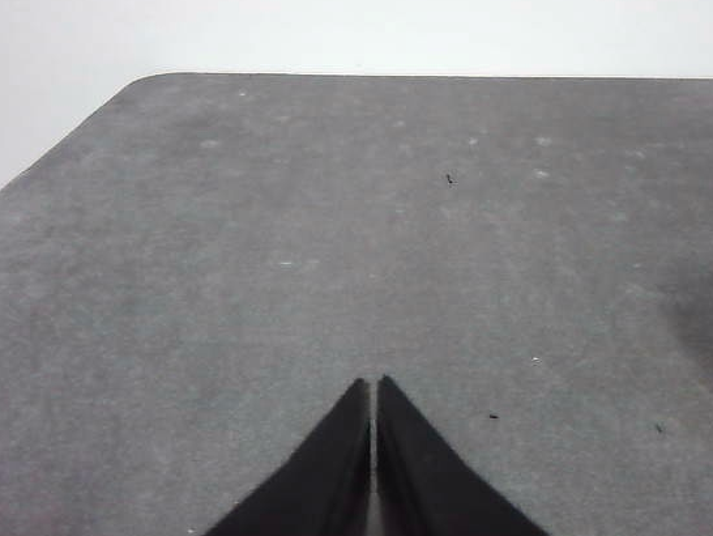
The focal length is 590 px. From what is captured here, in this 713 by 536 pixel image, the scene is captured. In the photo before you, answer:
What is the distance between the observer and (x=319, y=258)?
1.238 ft

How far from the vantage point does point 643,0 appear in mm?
636

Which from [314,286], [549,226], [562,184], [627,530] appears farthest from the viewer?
[562,184]

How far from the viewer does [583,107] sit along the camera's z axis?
604mm

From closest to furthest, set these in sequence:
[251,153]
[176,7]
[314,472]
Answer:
[314,472]
[251,153]
[176,7]

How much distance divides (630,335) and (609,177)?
0.647 feet

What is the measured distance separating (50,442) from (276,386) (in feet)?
0.32

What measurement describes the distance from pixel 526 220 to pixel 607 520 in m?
0.23

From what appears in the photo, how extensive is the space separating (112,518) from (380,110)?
0.46 metres

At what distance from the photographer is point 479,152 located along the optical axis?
513 mm

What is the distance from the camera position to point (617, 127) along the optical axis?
55.8 centimetres

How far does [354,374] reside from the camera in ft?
0.96

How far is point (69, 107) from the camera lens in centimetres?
72.5

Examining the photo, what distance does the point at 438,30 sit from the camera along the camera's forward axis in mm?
662

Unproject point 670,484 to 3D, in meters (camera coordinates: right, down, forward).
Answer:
(0.127, 0.088, 0.240)

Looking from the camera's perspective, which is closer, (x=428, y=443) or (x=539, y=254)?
(x=428, y=443)

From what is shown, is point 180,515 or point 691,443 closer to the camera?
point 180,515

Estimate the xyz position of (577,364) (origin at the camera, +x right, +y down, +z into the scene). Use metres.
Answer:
(0.111, 0.048, 0.298)

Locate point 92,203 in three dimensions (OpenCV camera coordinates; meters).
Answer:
(-0.192, -0.047, 0.438)

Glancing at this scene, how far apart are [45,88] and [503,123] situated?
1.761 feet

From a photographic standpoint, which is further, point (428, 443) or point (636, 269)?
point (636, 269)

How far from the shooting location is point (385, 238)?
15.61 inches

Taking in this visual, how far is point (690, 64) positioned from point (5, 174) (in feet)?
2.78
